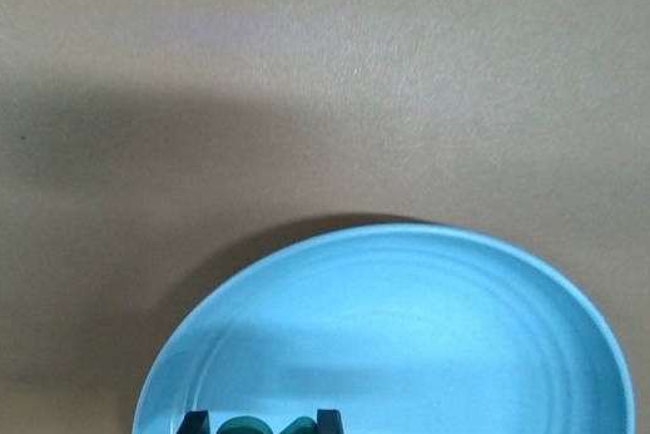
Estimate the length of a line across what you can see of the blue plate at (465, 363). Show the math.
Real span ≈ 17.3 cm
Edges: (183, 321), (633, 417)
Span in the image = √((633 - 183)² + (417 - 321)²) = 460 px
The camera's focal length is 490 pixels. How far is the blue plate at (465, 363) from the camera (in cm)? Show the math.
Depth = focal length × real span / span in the image = 490 × 17.3 / 460 = 18.4 cm
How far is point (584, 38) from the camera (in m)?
0.17
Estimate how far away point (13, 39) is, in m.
0.16
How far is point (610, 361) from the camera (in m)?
0.18
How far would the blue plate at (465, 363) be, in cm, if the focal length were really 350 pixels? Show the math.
Depth = focal length × real span / span in the image = 350 × 17.3 / 460 = 13.2 cm
